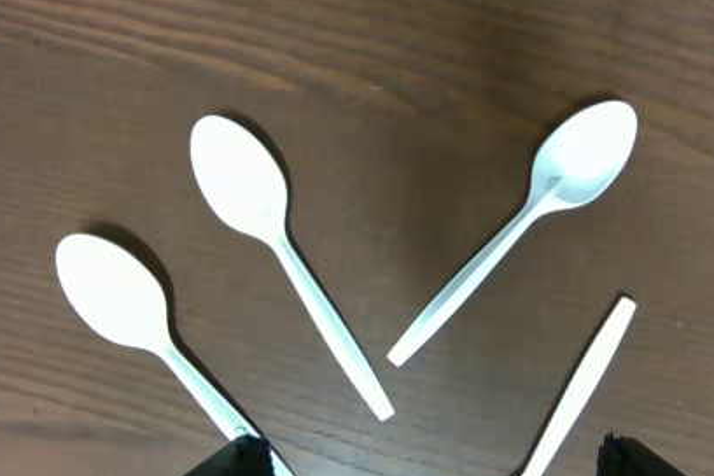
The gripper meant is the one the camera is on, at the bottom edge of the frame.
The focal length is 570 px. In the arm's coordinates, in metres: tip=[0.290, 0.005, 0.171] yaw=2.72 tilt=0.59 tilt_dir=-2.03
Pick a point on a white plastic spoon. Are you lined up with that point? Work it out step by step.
White plastic spoon: at (240, 179)
Spot straight below the gripper: (419, 386)
Offset right in the image ≈ -0.088 m
Offset up in the image ≈ 0.098 m
Image right, in the arm's axes = (cos(yaw), sin(yaw)) = (cos(2.72), sin(2.72)) = (-0.912, 0.409)
Image up, in the arm's axes = (-sin(yaw), cos(yaw)) = (-0.409, -0.912)
Move = offset right × image right + offset up × image up = -0.088 × (-0.912, 0.409) + 0.098 × (-0.409, -0.912) = (0.040, -0.125) m
Goal = tip + move = (0.290, 0.005) + (0.040, -0.125) = (0.330, -0.120) m
Length of the move = √(0.040² + (-0.125)²) = 0.131 m
Lined up (within 0.02 m)? 0.131 ≥ 0.02, so no
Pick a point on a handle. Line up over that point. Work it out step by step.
Handle: at (326, 317)
Spot straight below the gripper: (419, 386)
Offset right in the image ≈ -0.046 m
Offset up in the image ≈ 0.032 m
Image right, in the arm's axes = (cos(yaw), sin(yaw)) = (cos(2.72), sin(2.72)) = (-0.912, 0.409)
Image up, in the arm's axes = (-sin(yaw), cos(yaw)) = (-0.409, -0.912)
Move = offset right × image right + offset up × image up = -0.046 × (-0.912, 0.409) + 0.032 × (-0.409, -0.912) = (0.029, -0.048) m
Goal = tip + move = (0.290, 0.005) + (0.029, -0.048) = (0.319, -0.043) m
Length of the move = √(0.029² + (-0.048)²) = 0.056 m
Lined up already (within 0.02 m)? 0.056 ≥ 0.02, so no
